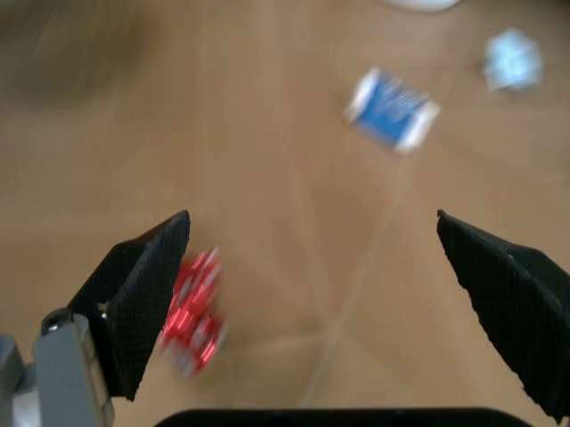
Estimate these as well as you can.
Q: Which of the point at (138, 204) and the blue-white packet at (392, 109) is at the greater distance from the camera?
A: blue-white packet at (392, 109)
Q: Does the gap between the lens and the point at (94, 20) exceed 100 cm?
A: no
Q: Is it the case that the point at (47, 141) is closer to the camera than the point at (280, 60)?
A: yes
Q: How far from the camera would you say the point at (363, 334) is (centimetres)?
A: 33.7
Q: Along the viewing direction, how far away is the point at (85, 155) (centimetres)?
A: 42.0
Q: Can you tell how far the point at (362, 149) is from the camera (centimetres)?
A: 48.8
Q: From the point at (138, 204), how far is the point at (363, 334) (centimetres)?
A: 31.9
